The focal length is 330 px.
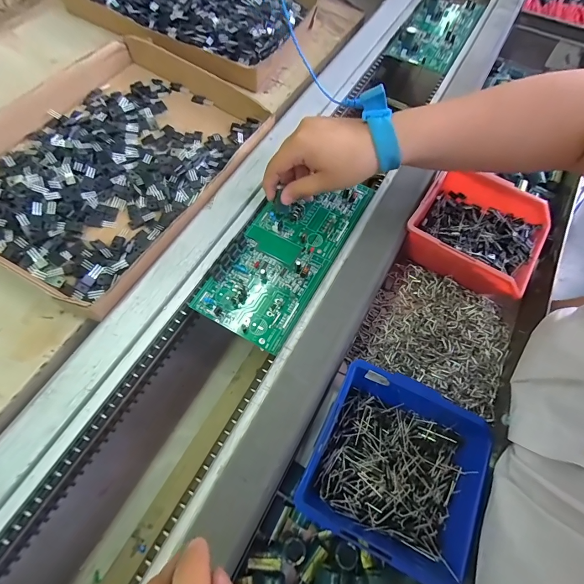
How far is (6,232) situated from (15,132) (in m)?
0.133

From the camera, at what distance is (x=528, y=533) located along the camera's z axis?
8.02 inches

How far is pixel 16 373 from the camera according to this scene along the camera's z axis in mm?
281

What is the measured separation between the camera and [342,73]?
465 millimetres

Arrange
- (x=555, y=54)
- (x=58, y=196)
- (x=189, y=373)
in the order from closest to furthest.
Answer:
(x=58, y=196)
(x=189, y=373)
(x=555, y=54)

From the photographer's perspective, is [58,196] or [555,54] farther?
[555,54]

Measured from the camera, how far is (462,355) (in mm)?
334

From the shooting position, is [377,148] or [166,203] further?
[166,203]

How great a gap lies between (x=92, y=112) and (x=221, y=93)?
15.6 cm

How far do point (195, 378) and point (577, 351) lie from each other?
0.356 meters

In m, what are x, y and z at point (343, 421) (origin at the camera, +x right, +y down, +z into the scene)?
(0.045, 0.114, 0.288)

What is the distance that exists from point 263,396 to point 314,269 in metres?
0.131

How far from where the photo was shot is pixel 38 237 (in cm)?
31.5

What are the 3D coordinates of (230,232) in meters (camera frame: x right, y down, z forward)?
(-0.064, -0.061, 0.339)

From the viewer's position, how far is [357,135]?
0.281 meters

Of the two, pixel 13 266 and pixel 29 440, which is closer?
pixel 29 440

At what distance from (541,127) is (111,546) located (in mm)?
550

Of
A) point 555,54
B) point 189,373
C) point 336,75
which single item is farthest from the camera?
point 555,54

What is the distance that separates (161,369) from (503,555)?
0.343 metres

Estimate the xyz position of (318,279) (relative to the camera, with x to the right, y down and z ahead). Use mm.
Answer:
(26, -12, 322)

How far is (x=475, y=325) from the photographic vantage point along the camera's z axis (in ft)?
1.136

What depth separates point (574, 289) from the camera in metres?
1.407

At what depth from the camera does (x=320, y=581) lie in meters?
0.242
